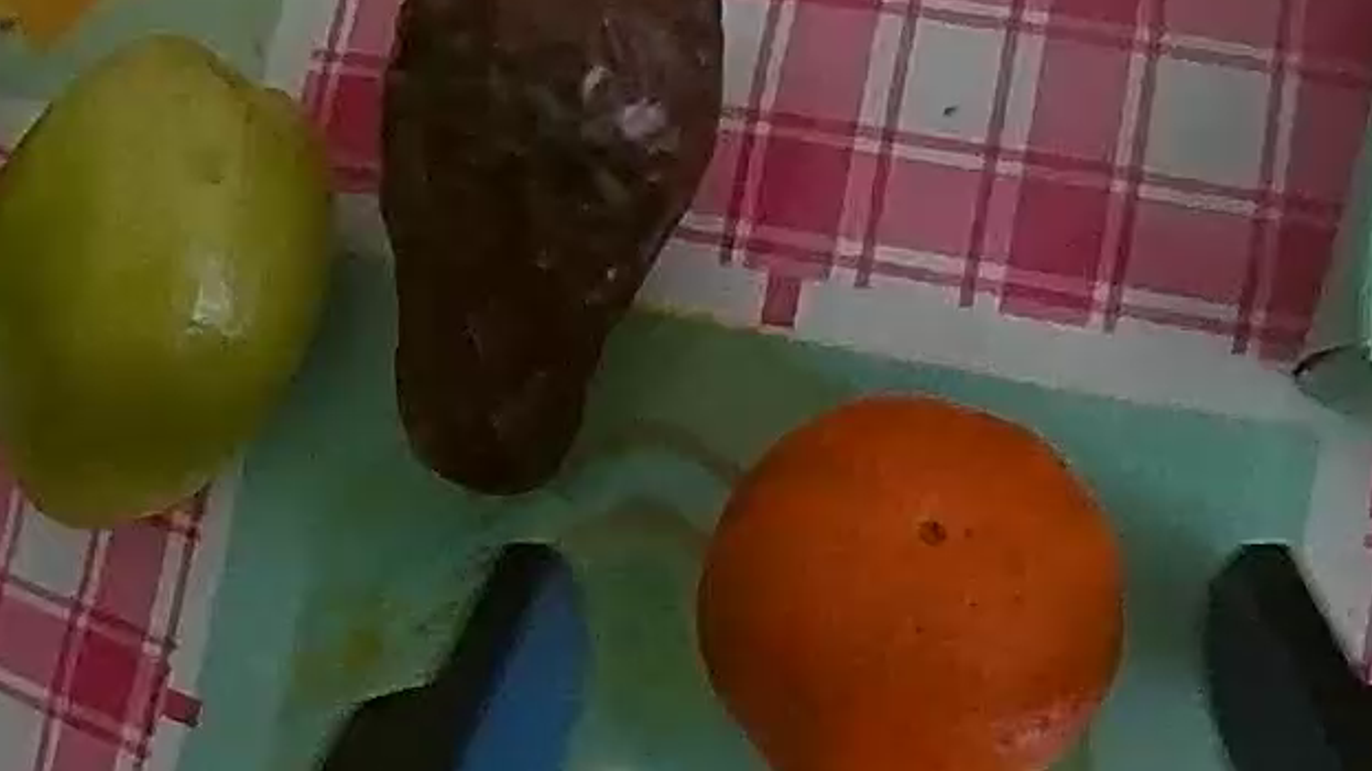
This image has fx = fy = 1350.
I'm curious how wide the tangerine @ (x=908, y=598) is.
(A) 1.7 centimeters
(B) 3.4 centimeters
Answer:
B
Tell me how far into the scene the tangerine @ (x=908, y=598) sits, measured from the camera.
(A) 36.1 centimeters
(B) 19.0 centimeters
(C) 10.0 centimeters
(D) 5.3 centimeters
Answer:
C
